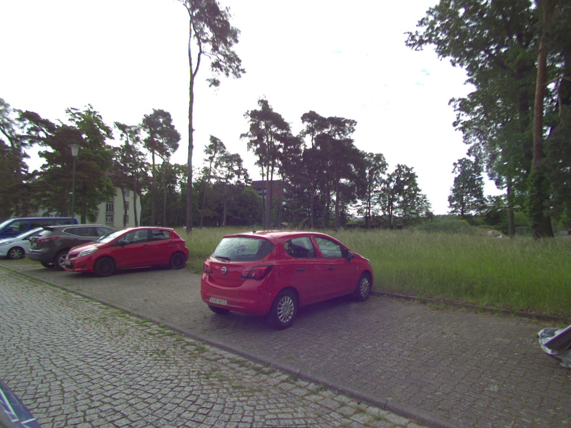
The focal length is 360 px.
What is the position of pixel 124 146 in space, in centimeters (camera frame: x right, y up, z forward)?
(-3294, 1344, 7235)

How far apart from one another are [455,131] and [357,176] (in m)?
27.5

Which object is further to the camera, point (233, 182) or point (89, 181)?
point (233, 182)

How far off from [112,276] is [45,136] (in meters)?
39.5

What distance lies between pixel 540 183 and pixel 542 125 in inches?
131

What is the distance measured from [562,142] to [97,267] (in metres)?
20.1

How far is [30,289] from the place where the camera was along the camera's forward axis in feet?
28.7

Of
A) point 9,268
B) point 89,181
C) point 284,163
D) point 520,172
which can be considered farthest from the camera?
point 284,163

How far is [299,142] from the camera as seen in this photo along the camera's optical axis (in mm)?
54940

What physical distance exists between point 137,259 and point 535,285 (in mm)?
10556

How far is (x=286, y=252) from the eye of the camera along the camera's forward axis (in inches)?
222

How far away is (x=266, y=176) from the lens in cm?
5287

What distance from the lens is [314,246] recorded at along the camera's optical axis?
6.38 m

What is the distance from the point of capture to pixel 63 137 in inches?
1622

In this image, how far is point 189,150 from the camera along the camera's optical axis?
2940 centimetres

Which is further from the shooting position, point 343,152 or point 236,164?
point 236,164

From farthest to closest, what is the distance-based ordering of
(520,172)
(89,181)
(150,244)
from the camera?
(89,181) → (520,172) → (150,244)

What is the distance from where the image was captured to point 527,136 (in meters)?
21.8

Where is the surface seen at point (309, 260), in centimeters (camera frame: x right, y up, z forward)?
(39, -75, 589)

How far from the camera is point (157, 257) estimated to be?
11958mm

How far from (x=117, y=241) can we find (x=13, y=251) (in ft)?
29.7

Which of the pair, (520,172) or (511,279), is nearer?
(511,279)

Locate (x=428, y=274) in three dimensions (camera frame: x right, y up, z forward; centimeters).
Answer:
(315, -129, 789)
